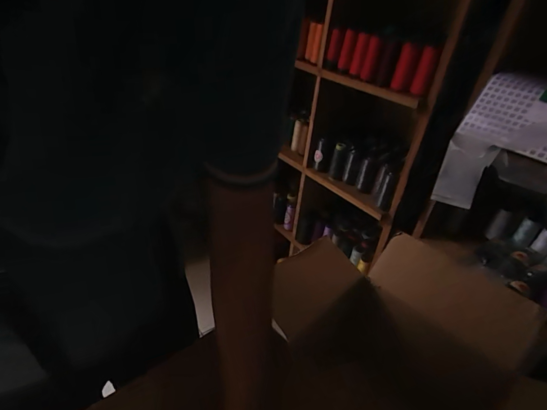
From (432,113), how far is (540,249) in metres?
0.404

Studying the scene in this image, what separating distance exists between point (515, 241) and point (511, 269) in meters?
0.108

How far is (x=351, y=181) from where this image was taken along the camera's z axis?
1.041 m

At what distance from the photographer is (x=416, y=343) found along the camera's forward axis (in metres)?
0.680

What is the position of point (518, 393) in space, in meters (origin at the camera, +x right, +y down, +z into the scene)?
(0.392, 0.302, 0.539)

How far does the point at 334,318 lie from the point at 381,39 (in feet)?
2.141

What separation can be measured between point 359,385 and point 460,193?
1.384 ft

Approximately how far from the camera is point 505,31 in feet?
1.977

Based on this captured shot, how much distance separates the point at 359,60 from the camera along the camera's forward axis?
0.852 meters

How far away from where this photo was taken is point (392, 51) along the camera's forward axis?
2.582 feet

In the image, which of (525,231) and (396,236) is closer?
(396,236)

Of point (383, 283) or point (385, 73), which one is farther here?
point (385, 73)

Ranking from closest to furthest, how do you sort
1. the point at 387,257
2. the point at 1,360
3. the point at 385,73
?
1. the point at 1,360
2. the point at 387,257
3. the point at 385,73

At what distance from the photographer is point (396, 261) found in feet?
2.298

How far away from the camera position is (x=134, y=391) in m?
0.391

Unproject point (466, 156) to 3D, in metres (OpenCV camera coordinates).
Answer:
(0.356, -0.089, 0.622)

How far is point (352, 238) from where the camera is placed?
116.5 centimetres

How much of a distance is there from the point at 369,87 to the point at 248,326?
0.722 meters

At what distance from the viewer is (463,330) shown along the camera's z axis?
616 millimetres

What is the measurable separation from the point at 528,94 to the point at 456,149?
0.138 meters

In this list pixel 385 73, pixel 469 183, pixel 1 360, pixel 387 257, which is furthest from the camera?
pixel 385 73

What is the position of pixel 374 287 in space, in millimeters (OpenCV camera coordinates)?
(196, 160, 657)

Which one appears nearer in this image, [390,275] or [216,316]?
[216,316]
